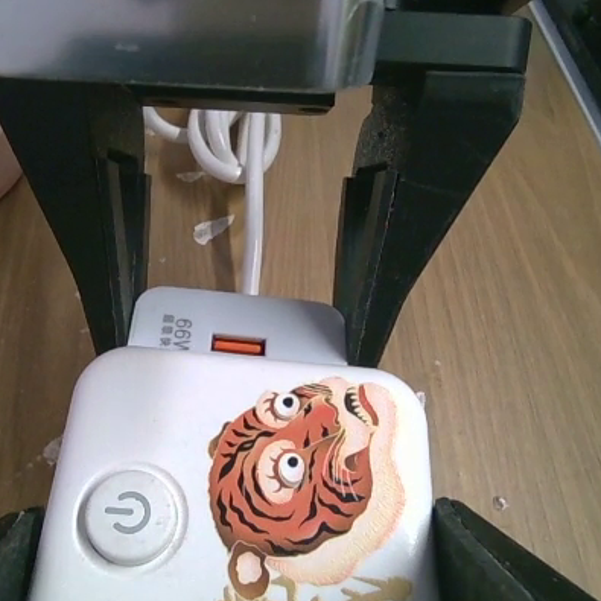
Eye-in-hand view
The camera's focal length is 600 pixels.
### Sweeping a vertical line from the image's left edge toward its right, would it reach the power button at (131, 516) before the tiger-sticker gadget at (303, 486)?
yes

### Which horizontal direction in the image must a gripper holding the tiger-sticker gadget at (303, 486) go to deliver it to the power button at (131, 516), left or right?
left

